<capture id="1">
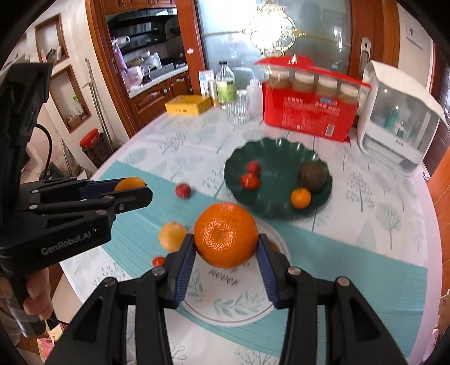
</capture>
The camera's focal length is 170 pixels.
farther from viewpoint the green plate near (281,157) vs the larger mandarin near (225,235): green plate
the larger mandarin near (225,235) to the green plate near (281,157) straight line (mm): 347
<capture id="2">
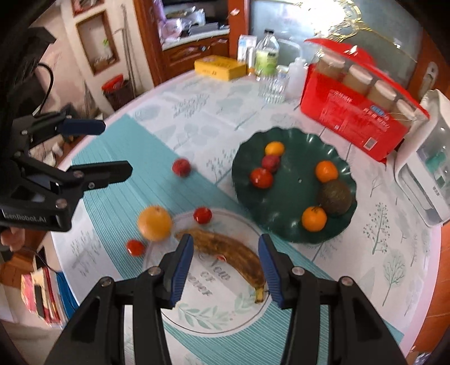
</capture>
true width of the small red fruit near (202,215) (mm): 29
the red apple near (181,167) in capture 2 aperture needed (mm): 35
